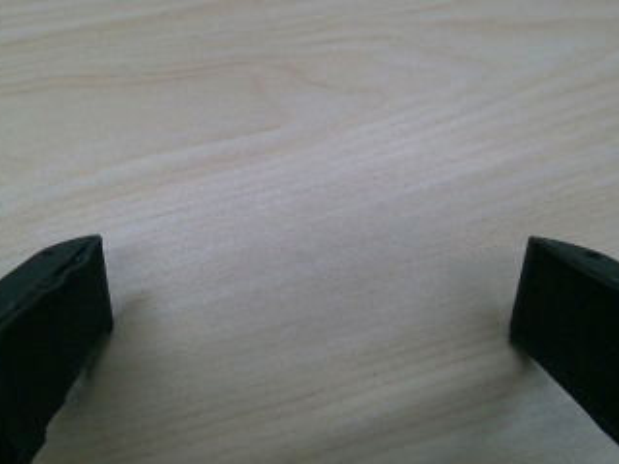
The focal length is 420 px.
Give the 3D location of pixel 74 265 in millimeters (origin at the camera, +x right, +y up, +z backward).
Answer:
(-42, -6, -72)

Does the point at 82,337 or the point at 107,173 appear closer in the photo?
the point at 82,337

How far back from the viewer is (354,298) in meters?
0.103

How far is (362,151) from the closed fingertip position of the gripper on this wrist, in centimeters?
3.5

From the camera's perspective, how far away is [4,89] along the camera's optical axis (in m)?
0.124

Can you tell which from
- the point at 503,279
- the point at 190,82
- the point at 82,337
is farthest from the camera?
the point at 190,82

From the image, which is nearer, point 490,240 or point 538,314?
point 538,314

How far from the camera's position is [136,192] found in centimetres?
11.1

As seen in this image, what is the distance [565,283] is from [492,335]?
0.095 feet

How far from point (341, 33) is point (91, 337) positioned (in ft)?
0.399

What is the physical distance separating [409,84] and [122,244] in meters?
0.098

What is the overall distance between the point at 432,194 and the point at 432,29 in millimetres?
66

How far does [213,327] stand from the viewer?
0.097 meters

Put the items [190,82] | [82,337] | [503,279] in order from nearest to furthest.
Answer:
[82,337]
[503,279]
[190,82]

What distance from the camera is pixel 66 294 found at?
0.068 metres

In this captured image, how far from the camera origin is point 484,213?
11.6 cm

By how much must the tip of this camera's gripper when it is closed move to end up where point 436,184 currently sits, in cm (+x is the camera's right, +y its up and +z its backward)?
(3.5, 2.1, -0.5)

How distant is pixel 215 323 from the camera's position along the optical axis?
0.320 ft

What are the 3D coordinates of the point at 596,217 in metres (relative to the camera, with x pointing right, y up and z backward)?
(0.076, 0.004, -0.118)

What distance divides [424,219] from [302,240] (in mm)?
33

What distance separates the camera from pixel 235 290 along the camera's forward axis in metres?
0.102

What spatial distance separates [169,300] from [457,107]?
101 millimetres

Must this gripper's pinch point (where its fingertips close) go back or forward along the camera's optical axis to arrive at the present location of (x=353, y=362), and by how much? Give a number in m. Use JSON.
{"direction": "back", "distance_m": 0.017}

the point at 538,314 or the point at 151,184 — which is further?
the point at 151,184

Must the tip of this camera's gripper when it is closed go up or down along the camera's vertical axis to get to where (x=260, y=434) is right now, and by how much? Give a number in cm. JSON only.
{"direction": "down", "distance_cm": 3.5}

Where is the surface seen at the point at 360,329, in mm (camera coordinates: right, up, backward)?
(12, -23, -100)

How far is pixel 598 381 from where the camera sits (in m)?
0.072
